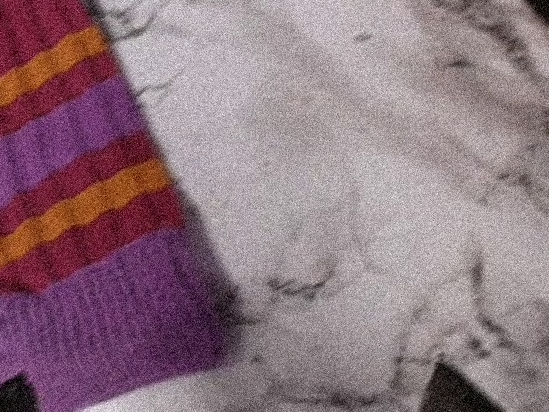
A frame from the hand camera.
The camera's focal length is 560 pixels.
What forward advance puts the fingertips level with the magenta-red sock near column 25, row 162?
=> 9.0 cm forward.
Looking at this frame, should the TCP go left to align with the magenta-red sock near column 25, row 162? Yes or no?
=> Yes.
